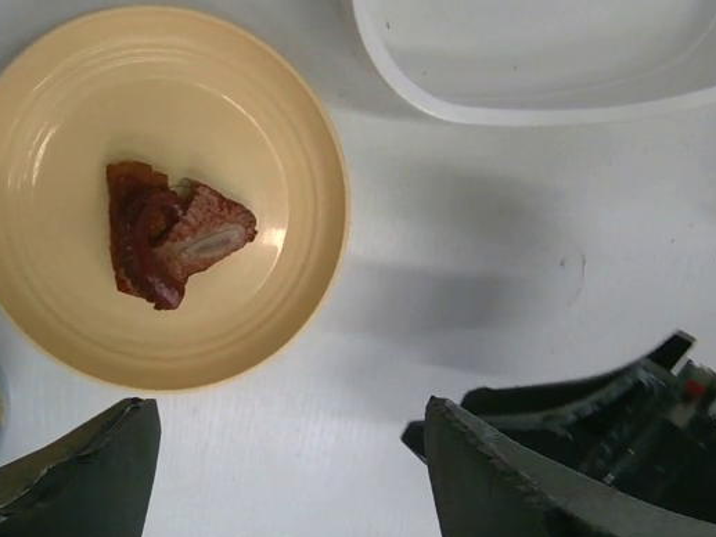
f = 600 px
To move the yellow plate seen at (147, 83) farther from the middle of the picture, which way would it have to go, left or right?
(A) right (B) left
B
Suppose a robot drags the yellow plate seen at (147, 83) a little to the left. Relative to the image, is that away from the centre or toward the centre?
(A) away from the centre (B) toward the centre
A
